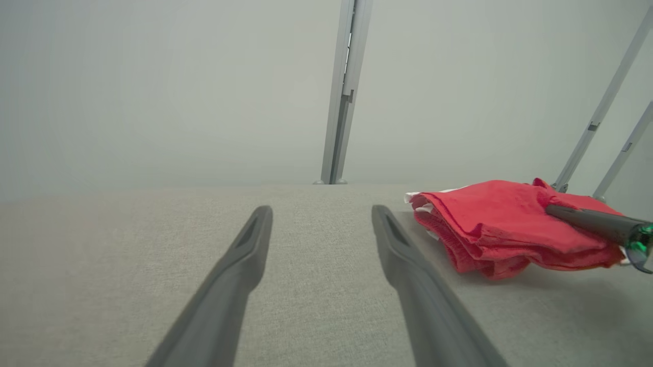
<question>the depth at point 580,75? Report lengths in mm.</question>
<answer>835 mm or so.</answer>
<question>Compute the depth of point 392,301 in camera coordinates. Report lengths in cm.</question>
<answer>Close to 22.5 cm.</answer>
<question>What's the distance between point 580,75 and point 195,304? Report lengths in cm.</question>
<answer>approx 128.7 cm</answer>
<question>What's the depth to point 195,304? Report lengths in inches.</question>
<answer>Approximately 2.4 in.</answer>
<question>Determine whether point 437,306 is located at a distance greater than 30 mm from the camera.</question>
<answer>yes</answer>
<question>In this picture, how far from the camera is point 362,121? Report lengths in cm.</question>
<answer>It's 70.6 cm away.</answer>
